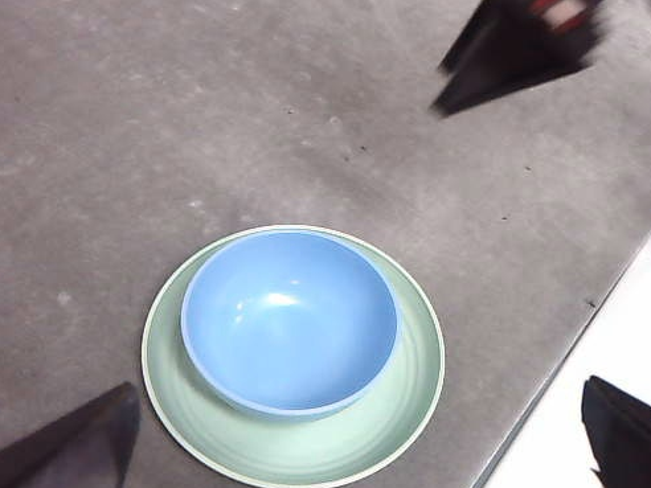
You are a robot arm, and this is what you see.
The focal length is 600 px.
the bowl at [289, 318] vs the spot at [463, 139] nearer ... bowl at [289, 318]
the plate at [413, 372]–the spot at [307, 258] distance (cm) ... 11
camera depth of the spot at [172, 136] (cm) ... 55
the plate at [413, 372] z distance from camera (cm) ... 42
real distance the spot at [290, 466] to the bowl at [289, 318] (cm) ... 11
